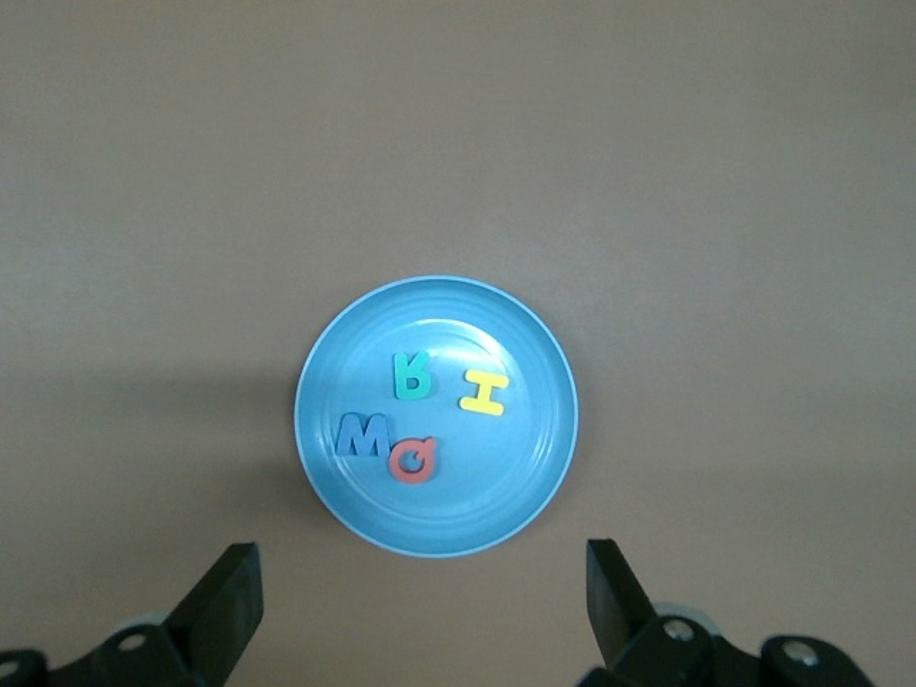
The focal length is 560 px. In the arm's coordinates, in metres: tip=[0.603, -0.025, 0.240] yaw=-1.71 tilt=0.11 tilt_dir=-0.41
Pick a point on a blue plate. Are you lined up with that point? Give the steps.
Blue plate: pixel (437, 418)
Going straight down, the gripper lands at: (433, 425)
Offset right in the picture ≈ 0.003 m
Offset up in the picture ≈ 0.006 m
Picture right, in the arm's axes = (cos(yaw), sin(yaw)) = (cos(-1.71), sin(-1.71)) = (-0.139, -0.990)
Picture up, in the arm's axes = (-sin(yaw), cos(yaw)) = (0.990, -0.139)
Move = offset right × picture right + offset up × picture up = 0.003 × (-0.139, -0.990) + 0.006 × (0.990, -0.139) = (0.006, -0.004) m
Target = tip + move = (0.603, -0.025) + (0.006, -0.004) = (0.609, -0.029) m
Distance to move = √(0.006² + (-0.004)²) = 0.007 m
Lined up (within 0.02 m)? 0.007 < 0.02, so yes
